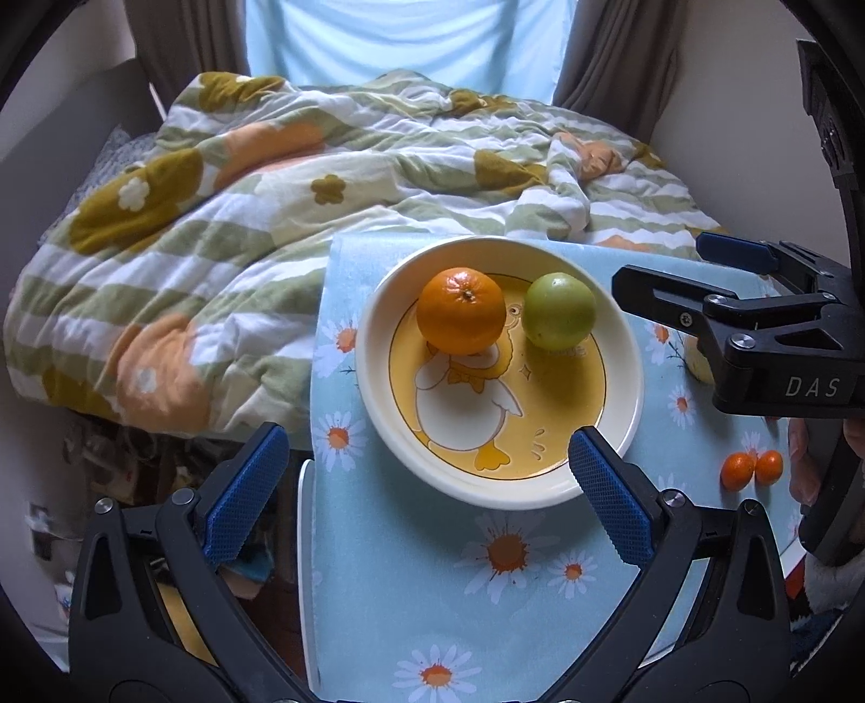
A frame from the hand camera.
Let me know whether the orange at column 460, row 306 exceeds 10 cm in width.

No.

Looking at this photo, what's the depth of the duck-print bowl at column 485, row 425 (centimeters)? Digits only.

21

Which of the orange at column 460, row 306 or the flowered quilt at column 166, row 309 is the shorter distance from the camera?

orange

